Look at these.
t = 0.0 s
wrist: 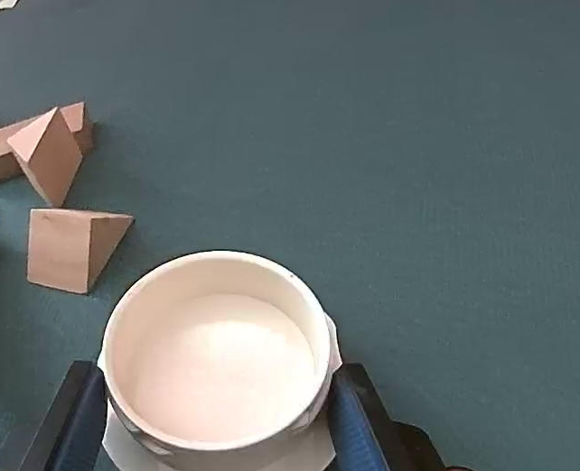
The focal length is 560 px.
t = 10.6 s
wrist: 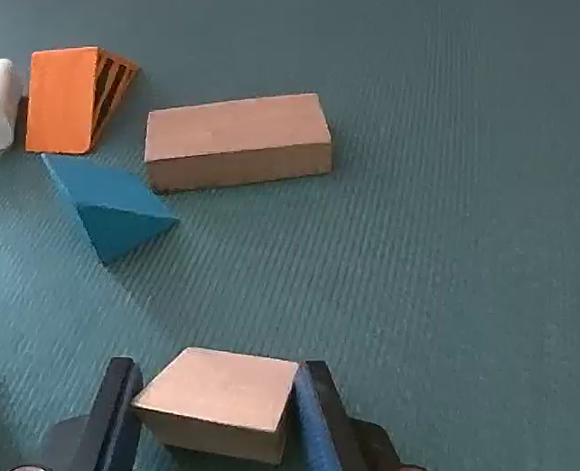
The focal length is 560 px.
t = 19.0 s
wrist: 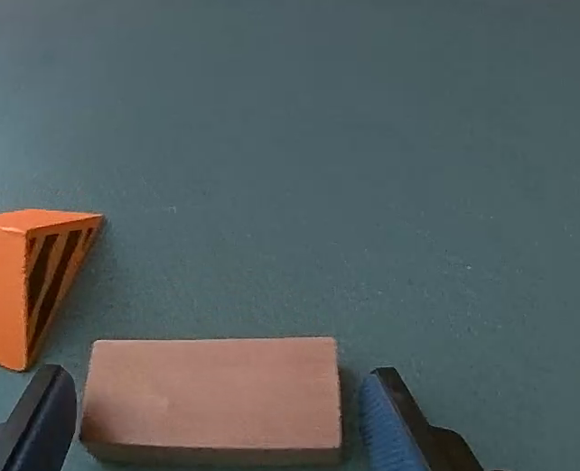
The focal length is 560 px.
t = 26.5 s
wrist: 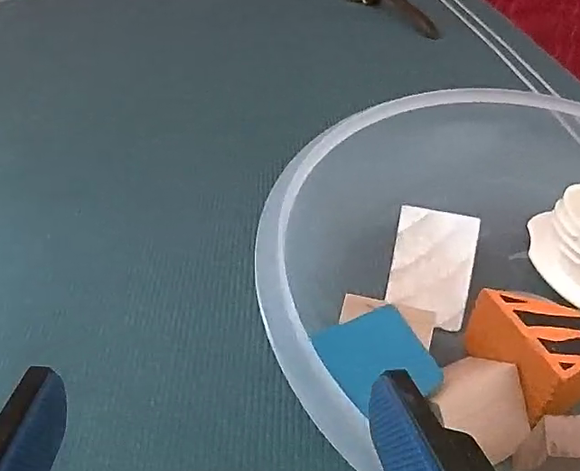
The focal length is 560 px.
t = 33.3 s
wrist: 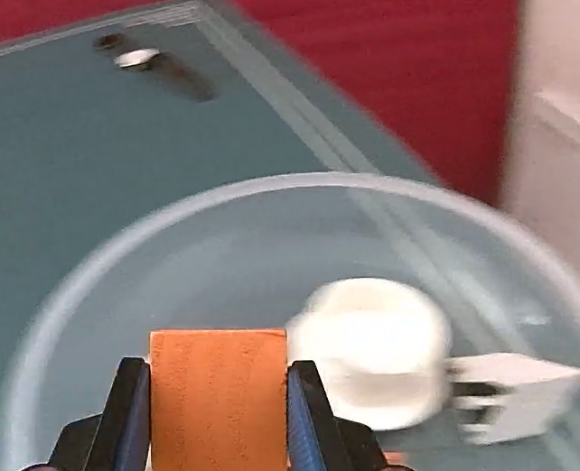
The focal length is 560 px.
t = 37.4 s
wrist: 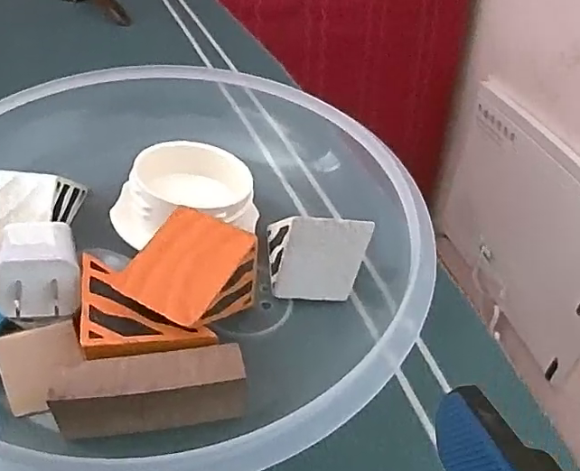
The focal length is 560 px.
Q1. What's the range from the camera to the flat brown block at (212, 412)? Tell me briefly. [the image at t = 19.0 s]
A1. 11.7 centimeters or so.

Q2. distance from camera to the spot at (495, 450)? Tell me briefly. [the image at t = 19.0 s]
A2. The spot at (495, 450) sits about 11.9 centimeters away.

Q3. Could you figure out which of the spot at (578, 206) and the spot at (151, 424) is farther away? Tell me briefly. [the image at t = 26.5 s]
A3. The spot at (578, 206) sits farther back.

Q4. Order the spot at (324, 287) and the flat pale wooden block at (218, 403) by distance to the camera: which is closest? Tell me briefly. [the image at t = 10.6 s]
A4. The flat pale wooden block at (218, 403) is closer to the camera.

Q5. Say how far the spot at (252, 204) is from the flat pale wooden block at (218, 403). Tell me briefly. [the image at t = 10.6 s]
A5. About 7.7 centimeters apart.

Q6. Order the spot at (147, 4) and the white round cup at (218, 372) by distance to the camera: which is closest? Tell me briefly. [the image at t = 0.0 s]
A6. The white round cup at (218, 372), I think.

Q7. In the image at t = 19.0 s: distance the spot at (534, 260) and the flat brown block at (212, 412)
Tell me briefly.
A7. Straight line: 9.7 centimeters.

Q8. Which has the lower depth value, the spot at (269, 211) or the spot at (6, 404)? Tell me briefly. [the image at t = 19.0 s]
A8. Looks like the spot at (6, 404).

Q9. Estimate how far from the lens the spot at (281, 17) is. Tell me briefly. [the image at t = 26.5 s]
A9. The depth is 44.0 centimeters.

